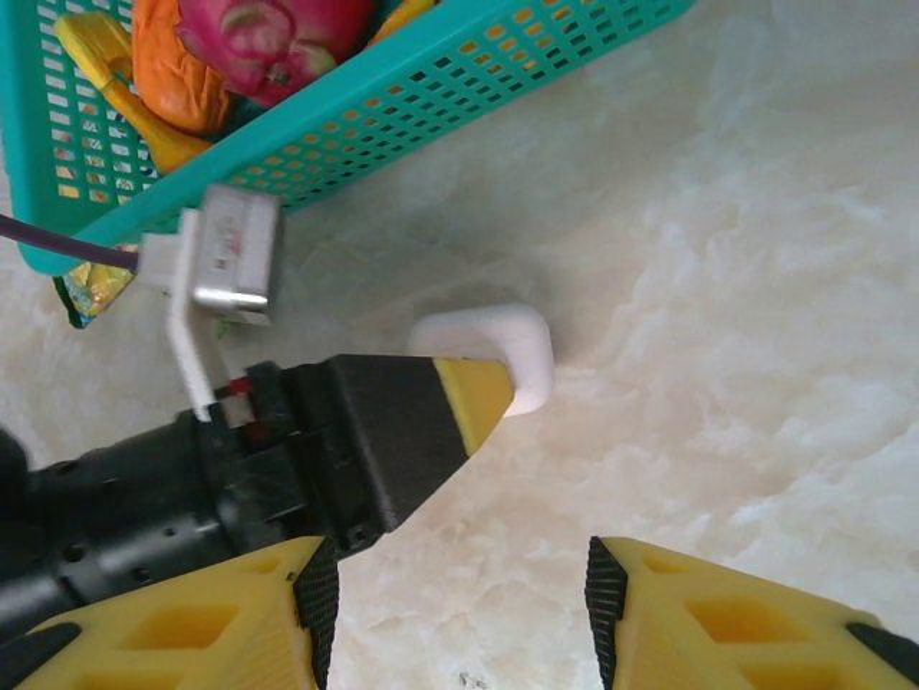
left or right: the teal basket seen at 84,180 position relative to gripper in the image?
Left.
Horizontally in the image, is the dragon fruit seen at 269,46 on the left or the right of the teal basket seen at 84,180?
Right.
Toward the teal basket seen at 84,180, does the dragon fruit seen at 269,46 need to move up or down in the image?
Down.
